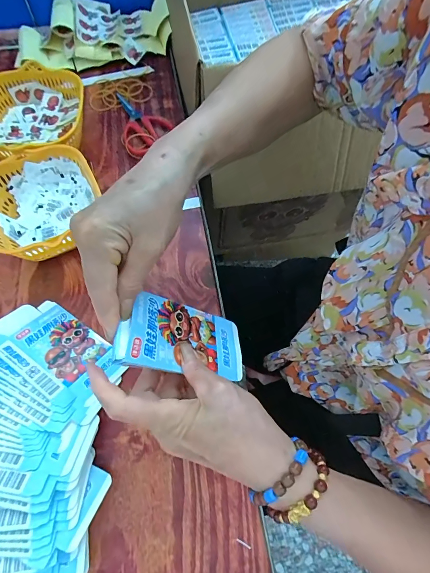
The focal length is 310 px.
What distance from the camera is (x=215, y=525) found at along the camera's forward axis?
11.00 inches

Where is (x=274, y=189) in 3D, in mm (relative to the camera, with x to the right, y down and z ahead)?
(86, -139, 483)

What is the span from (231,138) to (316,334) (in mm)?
222

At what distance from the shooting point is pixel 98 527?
274 mm

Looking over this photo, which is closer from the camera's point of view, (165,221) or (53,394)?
(165,221)

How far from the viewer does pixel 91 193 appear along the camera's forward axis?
0.397 metres

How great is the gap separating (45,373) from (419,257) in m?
0.345

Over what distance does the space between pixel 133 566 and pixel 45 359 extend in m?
0.213

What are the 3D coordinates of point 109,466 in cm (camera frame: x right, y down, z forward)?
(-10.5, 18.1, 29.5)

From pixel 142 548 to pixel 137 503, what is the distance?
0.036 meters

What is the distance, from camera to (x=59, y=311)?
0.362 metres

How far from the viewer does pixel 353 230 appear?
0.336m

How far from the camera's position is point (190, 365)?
0.833 feet

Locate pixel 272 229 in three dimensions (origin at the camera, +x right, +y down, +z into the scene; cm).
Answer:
(13.1, -12.7, 74.9)

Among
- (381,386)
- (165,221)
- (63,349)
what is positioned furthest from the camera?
(63,349)

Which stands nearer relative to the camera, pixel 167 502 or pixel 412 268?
pixel 412 268

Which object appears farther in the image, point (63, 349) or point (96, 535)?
point (63, 349)

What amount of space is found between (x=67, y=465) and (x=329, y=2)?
3.013ft

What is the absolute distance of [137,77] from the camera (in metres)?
0.553

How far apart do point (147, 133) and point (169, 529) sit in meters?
0.511

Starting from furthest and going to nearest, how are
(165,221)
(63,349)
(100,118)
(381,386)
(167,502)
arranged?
(100,118)
(63,349)
(167,502)
(381,386)
(165,221)

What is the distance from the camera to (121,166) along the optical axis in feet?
1.531

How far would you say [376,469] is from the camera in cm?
33.2
